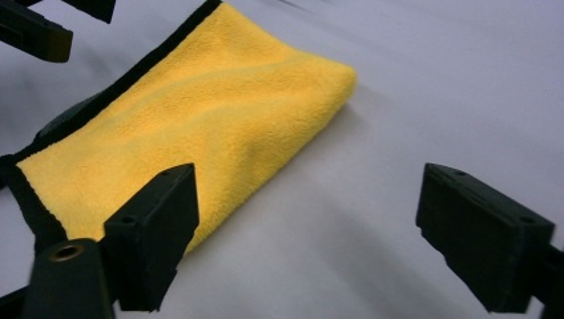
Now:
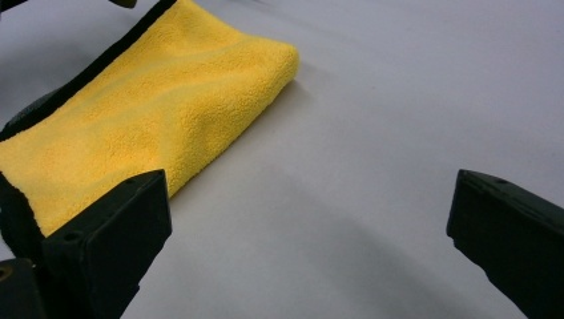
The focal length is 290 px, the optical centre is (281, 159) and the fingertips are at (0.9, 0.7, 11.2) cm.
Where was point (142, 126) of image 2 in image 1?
[185, 150]
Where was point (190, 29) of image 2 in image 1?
[232, 39]
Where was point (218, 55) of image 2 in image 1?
[267, 72]
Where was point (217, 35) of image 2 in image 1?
[262, 47]
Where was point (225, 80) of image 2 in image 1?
[276, 103]
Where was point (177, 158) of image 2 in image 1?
[224, 190]
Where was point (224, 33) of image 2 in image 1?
[269, 46]
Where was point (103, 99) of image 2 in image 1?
[139, 112]
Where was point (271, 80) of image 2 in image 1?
[326, 106]
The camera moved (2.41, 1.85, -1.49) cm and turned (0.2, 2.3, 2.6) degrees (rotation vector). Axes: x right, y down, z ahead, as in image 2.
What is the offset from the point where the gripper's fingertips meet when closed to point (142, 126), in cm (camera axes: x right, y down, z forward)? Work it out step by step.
Match in image 1: (185, 150)
Lens distortion: small
With the camera's turn undone = (185, 150) rotated by (-0.2, -2.3, -2.6) degrees = (172, 156)
Parallax in x = 172 - 142 = 30 px
Pixels from centre = 172 - 281 = -109 px
Depth = (focal length × move right - pixels from centre × move ahead) / parallax = (290 × 2.41 - (-109) × (-1.49)) / 30 = (698.9 - 162.41) / 30 = 536.49 / 30 = 17.9 cm
Right of the camera = (x - centre x) × depth / focal length = (142 - 281) × 17.9 / 290 = -8.6 cm
Down from the camera = (y - centre y) × depth / focal length = (126 - 159) × 17.9 / 290 = -2.0 cm
From the fingertips = (right, down, depth) - fingertips = (-8.6, -2.0, 17.9) - (0.9, 0.7, 11.2) = (-9.5, -2.7, 6.7) cm
Would closing now pinch that exact spot? no
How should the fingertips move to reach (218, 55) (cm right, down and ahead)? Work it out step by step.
Match in image 1: (267, 72)
Lens distortion: small
With the camera's turn undone = (267, 72) rotated by (-0.2, -2.3, -2.6) degrees = (251, 74)
Parallax in x = 251 - 218 = 33 px
Pixels from centre = 251 - 281 = -30 px
Depth = (focal length × move right - pixels from centre × move ahead) / parallax = (290 × 2.41 - (-30) × (-1.49)) / 33 = (698.9 - 44.7) / 33 = 654.2 / 33 = 19.8 cm
Right of the camera = (x - centre x) × depth / focal length = (218 - 281) × 19.8 / 290 = -4.3 cm
Down from the camera = (y - centre y) × depth / focal length = (55 - 159) × 19.8 / 290 = -7.1 cm
From the fingertips = (right, down, depth) - fingertips = (-4.3, -7.1, 19.8) - (0.9, 0.7, 11.2) = (-5.2, -7.8, 8.6) cm
Would closing now pinch that exact spot? no
